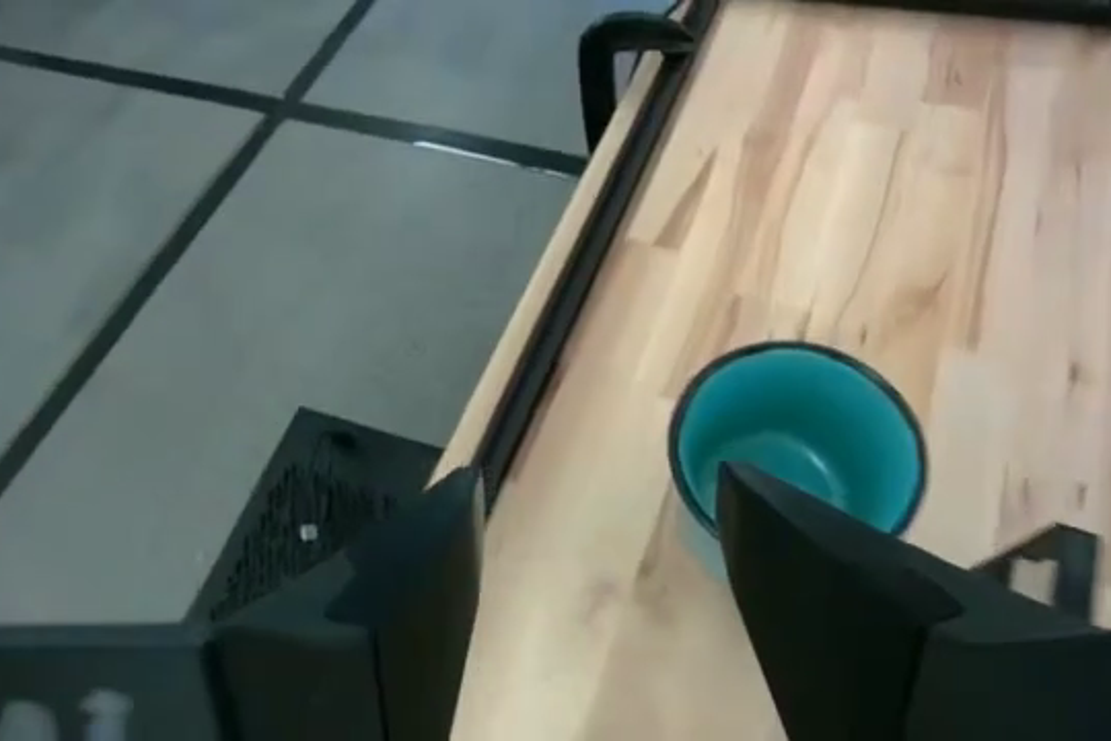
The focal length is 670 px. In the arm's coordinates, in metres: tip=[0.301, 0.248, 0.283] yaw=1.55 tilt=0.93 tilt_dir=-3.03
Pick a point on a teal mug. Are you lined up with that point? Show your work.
Teal mug: at (786, 410)
Where the gripper would land if it went straight down: (650, 704)
Gap right in the image ~ 0.088 m
Gap up in the image ~ 0.139 m
Image right, in the arm's axes = (cos(yaw), sin(yaw)) = (cos(1.55), sin(1.55)) = (0.021, 1.000)
Image up, in the arm's axes = (-sin(yaw), cos(yaw)) = (-1.000, 0.021)
Move = gap right * image right + gap up * image up = 0.088 * (0.021, 1.000) + 0.139 * (-1.000, 0.021) = (-0.137, 0.091) m
New position = tip + move = (0.301, 0.248) + (-0.137, 0.091) = (0.164, 0.339) m
Length of the move = sqrt((-0.137)**2 + 0.091**2) = 0.164 m
Lined up (within 0.02 m)? 0.164 >= 0.02, so no
